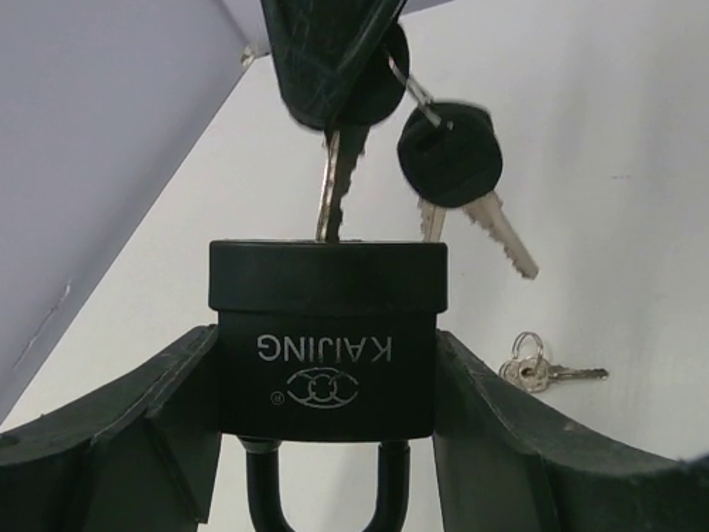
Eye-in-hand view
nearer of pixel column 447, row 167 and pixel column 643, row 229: Pixel column 447, row 167
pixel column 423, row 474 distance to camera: 285 millimeters
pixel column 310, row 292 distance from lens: 123 millimeters
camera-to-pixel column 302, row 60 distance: 124 millimeters
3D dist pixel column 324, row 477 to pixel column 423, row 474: 59 millimeters
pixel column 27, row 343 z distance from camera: 556 millimeters
